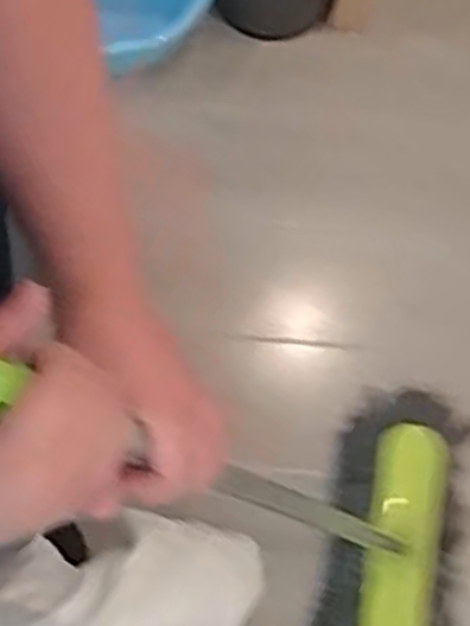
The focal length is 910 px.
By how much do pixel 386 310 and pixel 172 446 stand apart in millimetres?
1016

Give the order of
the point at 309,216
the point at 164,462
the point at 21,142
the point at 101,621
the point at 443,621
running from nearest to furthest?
1. the point at 21,142
2. the point at 164,462
3. the point at 101,621
4. the point at 443,621
5. the point at 309,216

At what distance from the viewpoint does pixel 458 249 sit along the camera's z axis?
1.532 meters

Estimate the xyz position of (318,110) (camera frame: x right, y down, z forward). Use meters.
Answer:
(0.149, -0.360, 1.595)

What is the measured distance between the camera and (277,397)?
4.777ft

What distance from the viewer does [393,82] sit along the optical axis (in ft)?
5.307

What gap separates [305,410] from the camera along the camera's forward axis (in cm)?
145.8

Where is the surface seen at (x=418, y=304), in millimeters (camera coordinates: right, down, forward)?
(297, -17, 1504)

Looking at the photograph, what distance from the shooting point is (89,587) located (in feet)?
2.952

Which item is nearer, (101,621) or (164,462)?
(164,462)

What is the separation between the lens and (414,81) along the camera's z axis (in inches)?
63.72

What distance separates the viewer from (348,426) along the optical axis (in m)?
1.454

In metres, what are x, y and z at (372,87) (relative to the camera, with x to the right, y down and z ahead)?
(0.247, -0.407, 1.614)

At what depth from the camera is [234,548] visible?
1101mm

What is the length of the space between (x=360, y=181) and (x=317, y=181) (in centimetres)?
7.5

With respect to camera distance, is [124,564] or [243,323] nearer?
[124,564]

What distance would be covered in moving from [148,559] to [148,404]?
48.3cm

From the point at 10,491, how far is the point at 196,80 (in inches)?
49.00

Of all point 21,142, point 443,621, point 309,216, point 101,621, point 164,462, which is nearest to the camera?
point 21,142

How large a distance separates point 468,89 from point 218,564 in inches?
38.64

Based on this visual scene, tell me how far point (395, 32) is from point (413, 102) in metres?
0.140

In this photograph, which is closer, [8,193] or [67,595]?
[8,193]

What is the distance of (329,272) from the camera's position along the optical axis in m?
1.514
